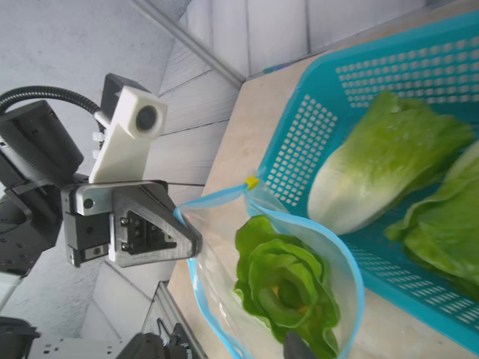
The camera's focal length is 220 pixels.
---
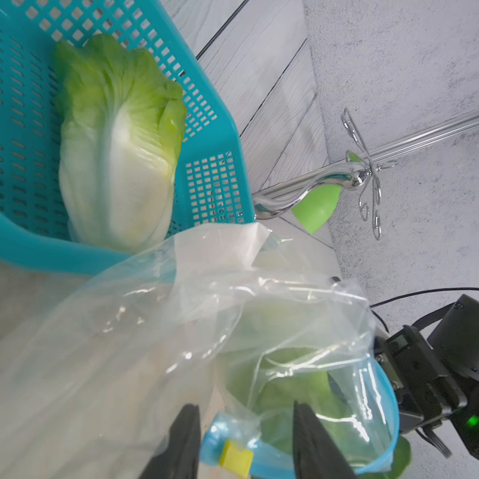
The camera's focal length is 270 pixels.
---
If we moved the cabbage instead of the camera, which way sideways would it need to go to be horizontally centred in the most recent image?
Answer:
right
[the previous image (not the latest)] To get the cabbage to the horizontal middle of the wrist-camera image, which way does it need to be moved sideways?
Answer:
left
